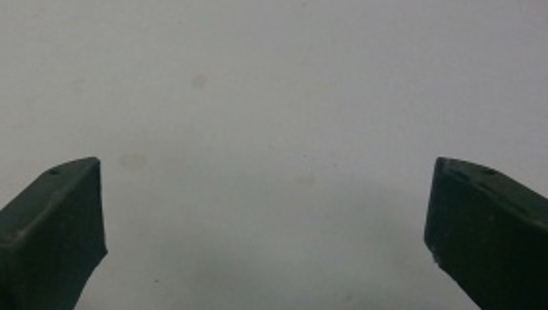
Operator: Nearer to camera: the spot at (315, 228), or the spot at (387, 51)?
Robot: spot at (315, 228)
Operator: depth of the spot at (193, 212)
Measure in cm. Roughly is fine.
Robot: 14
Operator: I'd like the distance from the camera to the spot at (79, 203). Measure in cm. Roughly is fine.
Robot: 8
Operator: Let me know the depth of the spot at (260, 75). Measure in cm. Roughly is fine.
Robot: 17
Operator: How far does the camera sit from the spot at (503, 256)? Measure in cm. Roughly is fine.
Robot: 8
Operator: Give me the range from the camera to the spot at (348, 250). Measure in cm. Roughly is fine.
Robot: 13
